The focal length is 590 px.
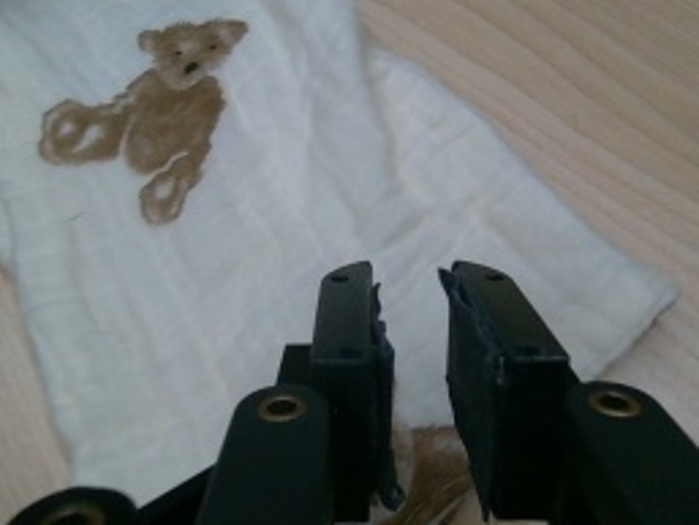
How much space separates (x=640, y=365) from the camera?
0.466 ft

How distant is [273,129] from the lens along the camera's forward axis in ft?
0.612

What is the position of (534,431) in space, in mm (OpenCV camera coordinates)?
(23, 21, 71)

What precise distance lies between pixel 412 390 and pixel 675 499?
81mm

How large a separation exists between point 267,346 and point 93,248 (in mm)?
64

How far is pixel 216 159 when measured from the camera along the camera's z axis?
0.184 metres

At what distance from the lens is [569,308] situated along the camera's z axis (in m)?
0.148

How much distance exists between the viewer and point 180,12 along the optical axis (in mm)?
217

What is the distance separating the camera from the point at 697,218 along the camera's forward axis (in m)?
0.164

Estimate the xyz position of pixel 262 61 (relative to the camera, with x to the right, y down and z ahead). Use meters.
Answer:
(-0.029, -0.068, 0.200)

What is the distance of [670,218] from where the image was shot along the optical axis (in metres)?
0.165

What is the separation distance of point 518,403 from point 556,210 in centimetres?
10.7

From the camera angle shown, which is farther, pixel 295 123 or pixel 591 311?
pixel 295 123

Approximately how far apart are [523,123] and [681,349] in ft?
0.271

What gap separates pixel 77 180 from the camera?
18.6 cm

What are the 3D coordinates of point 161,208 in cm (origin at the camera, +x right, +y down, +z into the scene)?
(-5.6, -1.6, 17.8)

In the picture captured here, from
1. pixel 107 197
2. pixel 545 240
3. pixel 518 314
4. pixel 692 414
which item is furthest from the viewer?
pixel 107 197

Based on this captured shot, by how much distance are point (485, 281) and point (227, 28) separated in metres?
0.159

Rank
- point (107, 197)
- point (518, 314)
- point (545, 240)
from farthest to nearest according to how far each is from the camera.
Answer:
point (107, 197)
point (545, 240)
point (518, 314)

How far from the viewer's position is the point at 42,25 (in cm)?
22.1

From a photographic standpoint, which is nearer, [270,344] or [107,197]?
[270,344]

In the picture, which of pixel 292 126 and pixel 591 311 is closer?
pixel 591 311

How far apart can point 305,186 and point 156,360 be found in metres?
0.065
